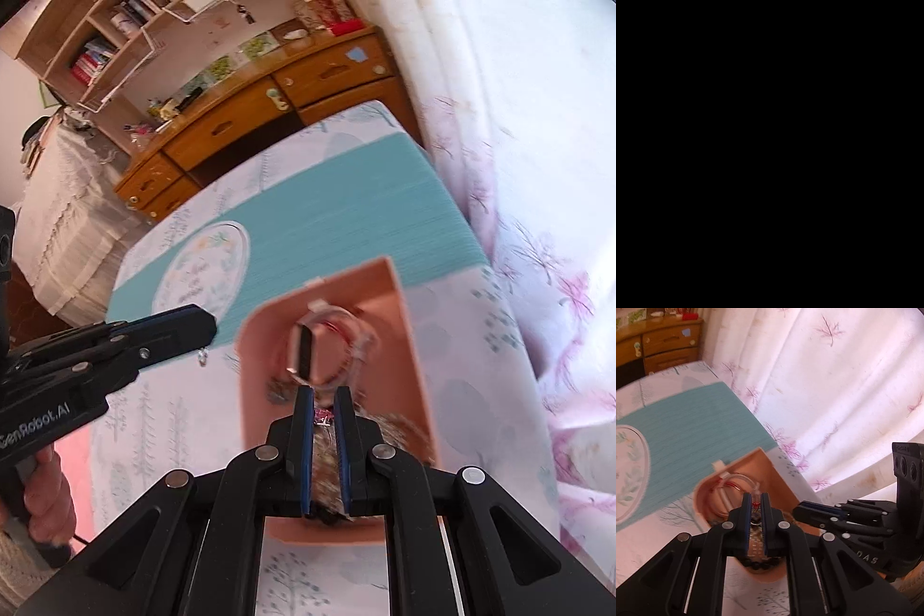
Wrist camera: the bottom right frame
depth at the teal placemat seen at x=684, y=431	237 mm
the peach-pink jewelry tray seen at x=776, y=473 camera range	227 mm
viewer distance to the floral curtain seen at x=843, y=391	276 mm
